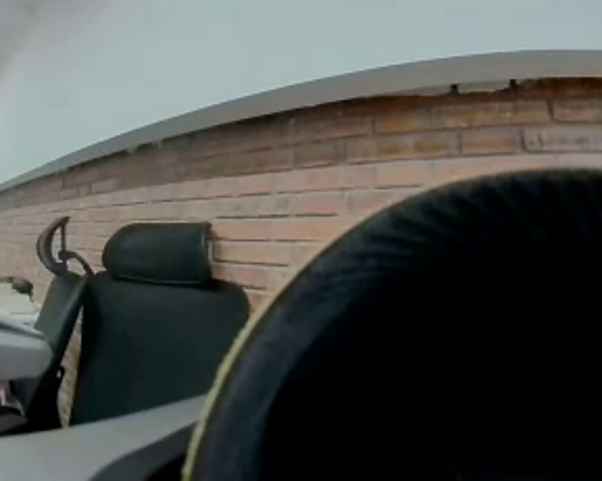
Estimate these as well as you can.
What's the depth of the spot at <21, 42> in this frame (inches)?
About 71.7 inches.
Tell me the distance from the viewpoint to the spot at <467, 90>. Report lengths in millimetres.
Approximately 573 millimetres.
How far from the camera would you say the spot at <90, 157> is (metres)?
1.084 metres from the camera.
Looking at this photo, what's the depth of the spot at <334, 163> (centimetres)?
Maybe 69.4 centimetres.
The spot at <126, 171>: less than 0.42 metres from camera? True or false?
false
